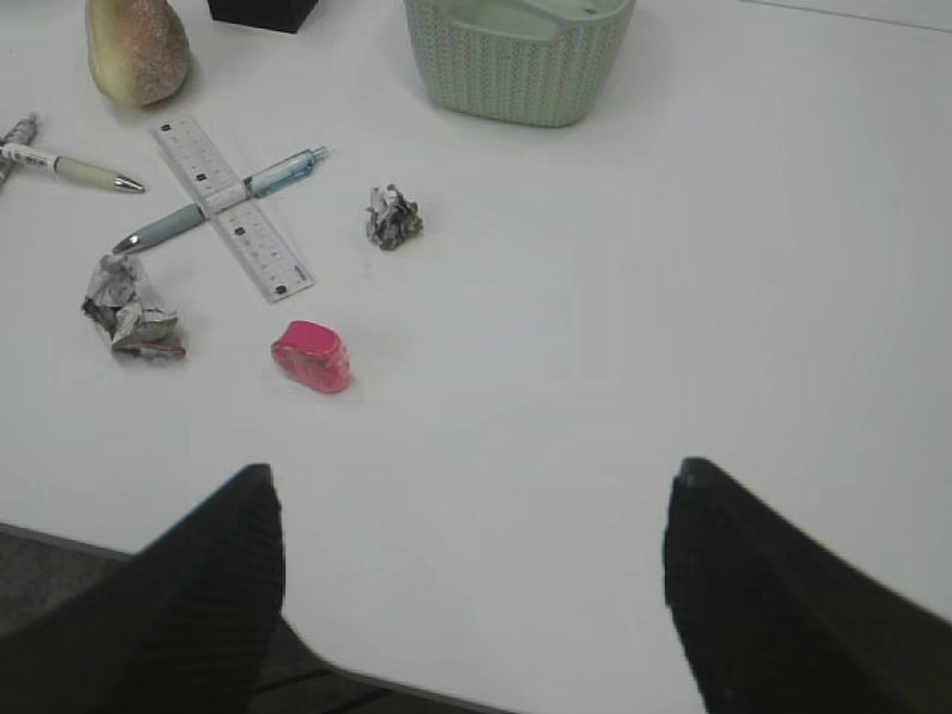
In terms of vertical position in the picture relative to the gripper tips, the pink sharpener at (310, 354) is further up.
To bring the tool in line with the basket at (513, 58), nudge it right.
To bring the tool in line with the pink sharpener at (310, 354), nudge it left.
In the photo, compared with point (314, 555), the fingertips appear higher.
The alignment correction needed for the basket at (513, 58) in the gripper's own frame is 4 cm right and 4 cm up.
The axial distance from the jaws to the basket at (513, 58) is 40 cm.
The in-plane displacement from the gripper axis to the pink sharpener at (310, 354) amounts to 8 cm left and 9 cm down.
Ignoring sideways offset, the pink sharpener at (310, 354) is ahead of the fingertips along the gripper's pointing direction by 23 cm.
